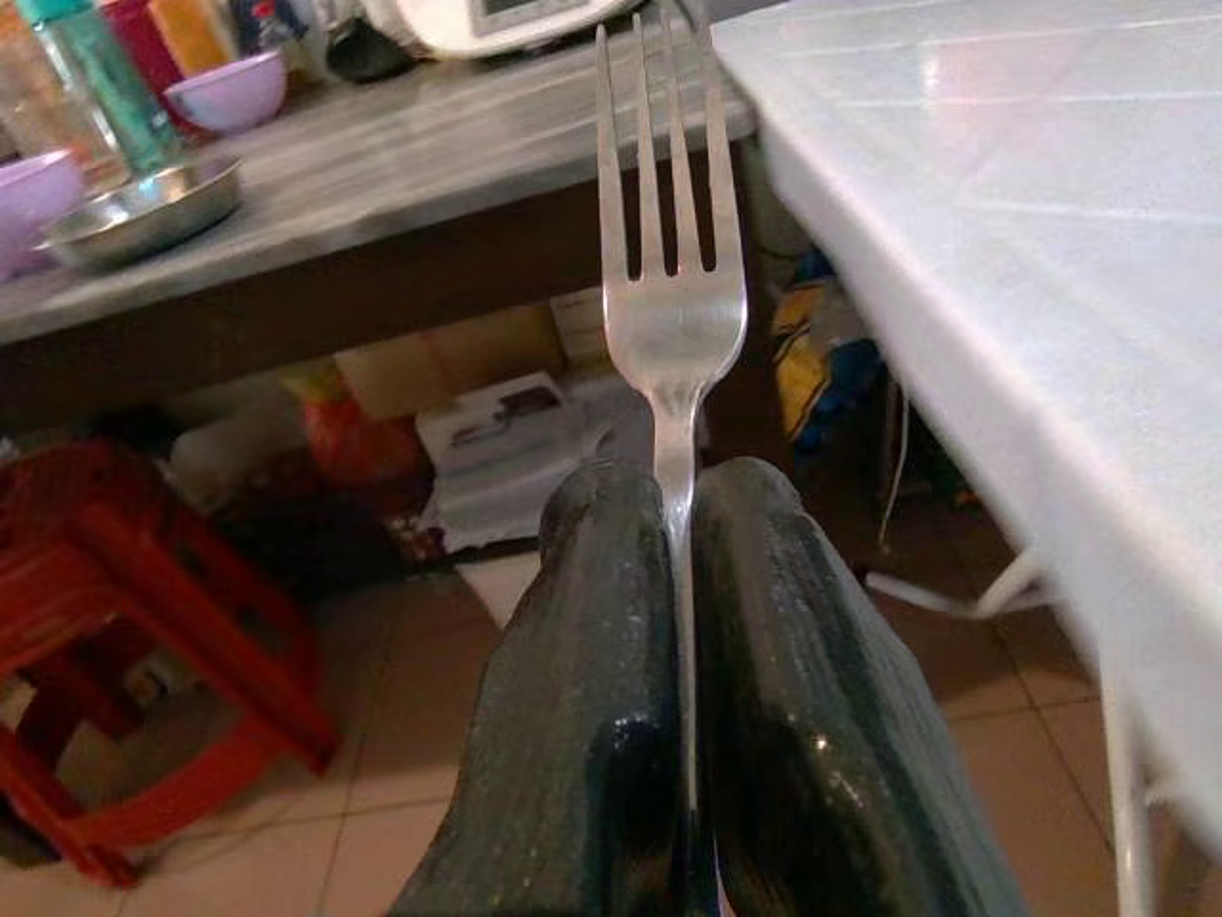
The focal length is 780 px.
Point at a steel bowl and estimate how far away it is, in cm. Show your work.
Pixel: (149, 214)
Endpoints: (56, 255), (238, 177)
Span in pixels = √((238 - 56)² + (255 - 177)²) = 198 px
True span ≈ 14.0 cm
Distance from the camera = focal length · true span / span in pixels = 780 · 14.0 / 198 = 55.2 cm
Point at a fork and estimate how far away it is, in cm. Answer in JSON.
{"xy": [676, 325], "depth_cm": 12.3}
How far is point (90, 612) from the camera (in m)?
0.865
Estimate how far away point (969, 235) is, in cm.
25.7
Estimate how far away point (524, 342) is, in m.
1.040
